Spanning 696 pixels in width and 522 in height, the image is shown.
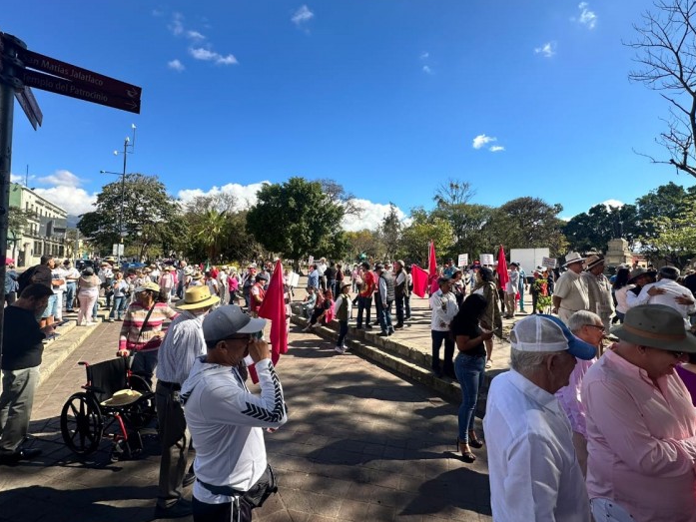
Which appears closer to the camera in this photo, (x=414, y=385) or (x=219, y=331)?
(x=219, y=331)

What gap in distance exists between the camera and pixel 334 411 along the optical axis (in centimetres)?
508

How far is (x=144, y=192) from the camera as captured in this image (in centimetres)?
3288

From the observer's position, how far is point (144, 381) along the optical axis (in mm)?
4365

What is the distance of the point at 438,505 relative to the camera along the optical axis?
10.2ft

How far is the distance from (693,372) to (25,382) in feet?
18.5

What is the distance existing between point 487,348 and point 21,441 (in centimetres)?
608

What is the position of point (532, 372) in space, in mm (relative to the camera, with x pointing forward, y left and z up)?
(1482, -765, -462)

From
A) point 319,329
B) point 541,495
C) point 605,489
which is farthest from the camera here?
point 319,329

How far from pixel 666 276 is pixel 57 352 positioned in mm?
11155

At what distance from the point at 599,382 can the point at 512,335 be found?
563 millimetres

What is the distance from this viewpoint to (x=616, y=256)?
61.0 feet

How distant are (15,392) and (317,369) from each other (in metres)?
4.23

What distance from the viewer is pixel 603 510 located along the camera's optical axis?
1773 mm

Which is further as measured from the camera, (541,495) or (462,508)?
(462,508)

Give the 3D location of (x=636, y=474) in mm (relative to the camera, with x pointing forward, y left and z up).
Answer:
(1652, -1341, -991)

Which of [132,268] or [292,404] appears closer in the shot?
[292,404]

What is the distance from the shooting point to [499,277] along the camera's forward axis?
10.4m

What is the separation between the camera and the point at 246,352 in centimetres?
200

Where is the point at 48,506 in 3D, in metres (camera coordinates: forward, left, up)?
(3.19, 2.49, -2.05)

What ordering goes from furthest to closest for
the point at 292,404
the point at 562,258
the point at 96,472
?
the point at 562,258
the point at 292,404
the point at 96,472

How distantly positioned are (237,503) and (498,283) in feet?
33.4

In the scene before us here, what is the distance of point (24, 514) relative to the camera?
309cm
